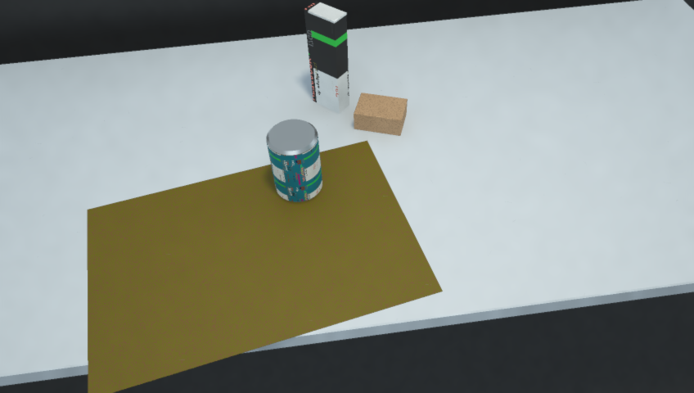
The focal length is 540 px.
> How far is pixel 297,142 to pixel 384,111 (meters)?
0.209
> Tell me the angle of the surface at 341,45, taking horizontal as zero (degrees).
90
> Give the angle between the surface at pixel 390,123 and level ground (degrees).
89
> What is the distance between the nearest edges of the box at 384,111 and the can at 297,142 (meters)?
0.118
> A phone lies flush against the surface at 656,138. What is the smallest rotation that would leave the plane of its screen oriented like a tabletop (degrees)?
0
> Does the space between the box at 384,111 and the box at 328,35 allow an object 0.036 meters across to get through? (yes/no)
no
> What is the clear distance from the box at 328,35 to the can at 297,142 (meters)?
0.142
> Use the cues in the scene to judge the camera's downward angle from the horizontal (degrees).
50
